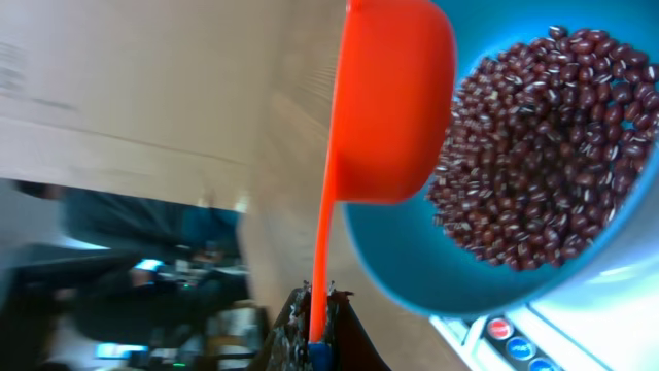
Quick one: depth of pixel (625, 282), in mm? about 140 mm
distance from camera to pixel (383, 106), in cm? about 9.5 cm
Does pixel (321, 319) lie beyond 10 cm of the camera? no
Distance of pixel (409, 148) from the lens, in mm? about 98 mm
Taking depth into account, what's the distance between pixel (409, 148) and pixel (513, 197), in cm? about 9.8 cm
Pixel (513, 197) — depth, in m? about 0.165 m
